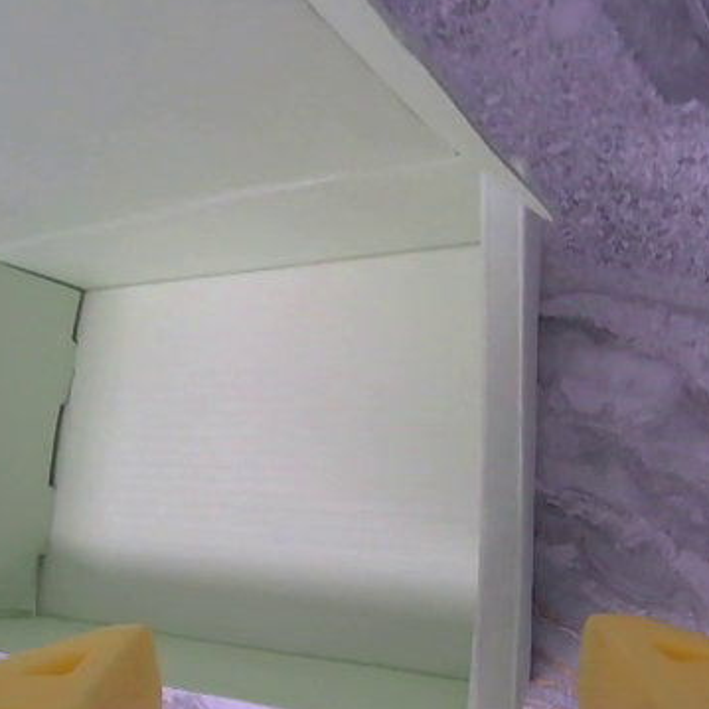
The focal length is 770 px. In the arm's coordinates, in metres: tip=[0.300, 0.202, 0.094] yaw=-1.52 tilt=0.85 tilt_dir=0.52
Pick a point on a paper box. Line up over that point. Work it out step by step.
Paper box: pixel (228, 421)
Going straight down, the gripper lands at: (477, 638)
Gap right in the image ≈ -0.080 m
Gap up in the image ≈ 0.053 m
Image right, in the arm's axes = (cos(yaw), sin(yaw)) = (cos(-1.52), sin(-1.52)) = (0.051, -0.999)
Image up, in the arm's axes = (-sin(yaw), cos(yaw)) = (0.999, 0.051)
Move = gap right · image right + gap up · image up = -0.080 · (0.051, -0.999) + 0.053 · (0.999, 0.051) = (0.049, 0.083) m
New position = tip + move = (0.300, 0.202) + (0.049, 0.083) = (0.349, 0.285) m
Length of the move = √(0.049² + 0.083²) = 0.096 m
Lined up before moving (within 0.02 m)? 0.096 ≥ 0.02, so no
